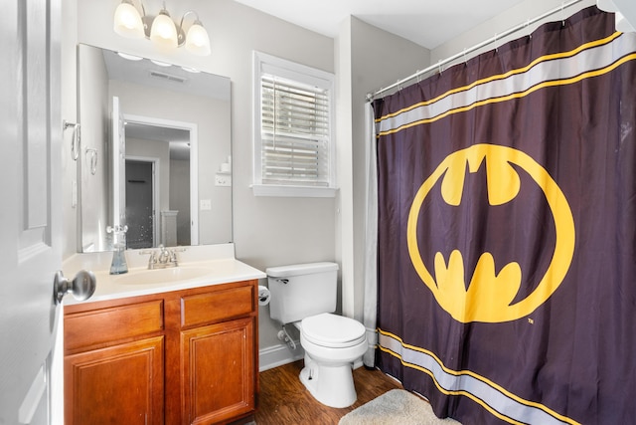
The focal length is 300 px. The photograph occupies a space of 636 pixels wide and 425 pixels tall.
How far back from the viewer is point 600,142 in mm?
1193

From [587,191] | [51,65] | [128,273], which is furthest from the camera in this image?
[128,273]

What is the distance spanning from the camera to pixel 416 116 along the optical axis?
190cm

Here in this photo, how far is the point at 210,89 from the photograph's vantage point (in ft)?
6.33

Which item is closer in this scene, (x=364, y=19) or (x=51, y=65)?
(x=51, y=65)

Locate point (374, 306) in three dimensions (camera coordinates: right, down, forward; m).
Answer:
(0.41, 0.67, 2.17)

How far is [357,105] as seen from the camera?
2.22 metres

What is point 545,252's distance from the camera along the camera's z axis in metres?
1.34

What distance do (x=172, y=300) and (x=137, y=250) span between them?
562 mm

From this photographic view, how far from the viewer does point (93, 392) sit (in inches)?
47.9

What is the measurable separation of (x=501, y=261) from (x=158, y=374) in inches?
66.5

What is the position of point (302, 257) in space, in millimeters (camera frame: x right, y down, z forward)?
(-117, 340, 2285)

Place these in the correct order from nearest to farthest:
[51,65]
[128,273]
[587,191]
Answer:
[51,65], [587,191], [128,273]

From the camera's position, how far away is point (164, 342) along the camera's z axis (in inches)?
53.3

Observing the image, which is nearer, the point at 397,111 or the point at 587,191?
the point at 587,191

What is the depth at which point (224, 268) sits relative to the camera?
5.73 feet

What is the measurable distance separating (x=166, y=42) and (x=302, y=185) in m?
1.21

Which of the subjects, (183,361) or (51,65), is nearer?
(51,65)

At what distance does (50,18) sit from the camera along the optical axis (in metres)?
0.63

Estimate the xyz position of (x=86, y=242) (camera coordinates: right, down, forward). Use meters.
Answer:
(-1.23, 0.16, 1.60)

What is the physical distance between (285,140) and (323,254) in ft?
3.01

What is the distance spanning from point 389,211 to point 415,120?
617 mm

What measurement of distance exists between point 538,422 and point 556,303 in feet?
1.79
